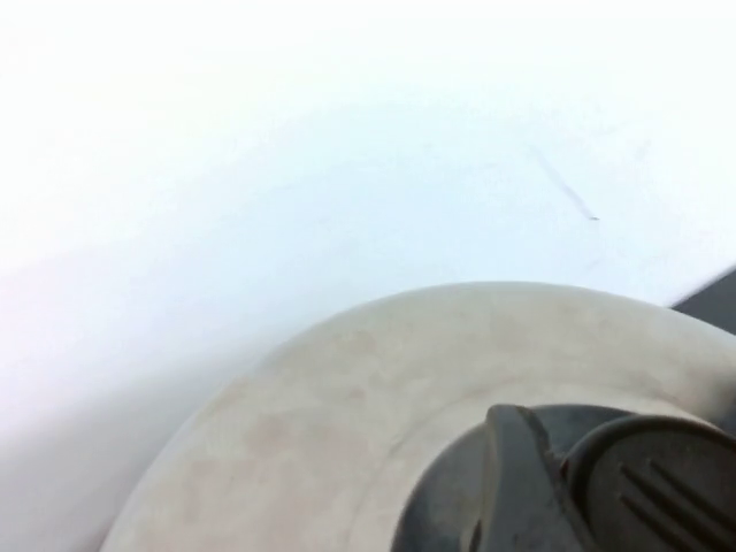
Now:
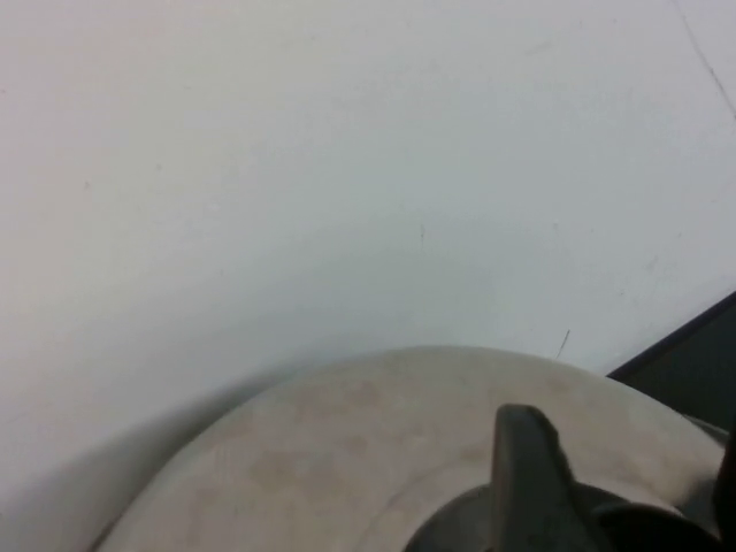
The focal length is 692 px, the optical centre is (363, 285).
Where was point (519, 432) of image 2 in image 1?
on the gripper
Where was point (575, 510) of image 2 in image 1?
on the gripper
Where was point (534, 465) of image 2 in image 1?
on the gripper
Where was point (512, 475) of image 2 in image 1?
on the gripper
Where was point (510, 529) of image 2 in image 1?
on the gripper
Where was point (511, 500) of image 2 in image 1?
on the gripper
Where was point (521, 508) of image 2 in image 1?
on the gripper
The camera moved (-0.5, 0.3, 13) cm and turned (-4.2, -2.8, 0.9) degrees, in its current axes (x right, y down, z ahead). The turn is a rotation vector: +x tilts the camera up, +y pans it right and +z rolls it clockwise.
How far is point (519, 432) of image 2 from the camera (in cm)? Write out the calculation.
In image 1: it moves with the camera, so can't triangulate
Depth: about 9.8 cm
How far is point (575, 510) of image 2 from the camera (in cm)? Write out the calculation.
In image 1: it moves with the camera, so can't triangulate
Depth: about 7.9 cm
